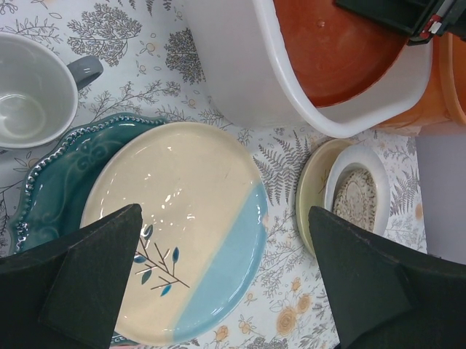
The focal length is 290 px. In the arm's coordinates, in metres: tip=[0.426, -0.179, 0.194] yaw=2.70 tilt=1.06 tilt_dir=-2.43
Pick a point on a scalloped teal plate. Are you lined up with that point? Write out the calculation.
Scalloped teal plate: at (57, 185)
Where the gripper would land if it went straight down: (146, 203)
Gap right in the picture ≈ -0.066 m
Gap up in the picture ≈ 0.014 m
Picture right, in the arm's axes = (cos(yaw), sin(yaw)) = (cos(2.70), sin(2.70)) = (-0.904, 0.427)
Picture up, in the arm's axes = (-sin(yaw), cos(yaw)) = (-0.427, -0.904)
Move = gap right × picture right + gap up × picture up = -0.066 × (-0.904, 0.427) + 0.014 × (-0.427, -0.904) = (0.054, -0.041) m
New position = tip + move = (0.426, -0.179) + (0.054, -0.041) = (0.480, -0.220) m
Length of the move = √(0.054² + (-0.041)²) = 0.068 m
Lined up (within 0.02 m)? 0.068 ≥ 0.02, so no
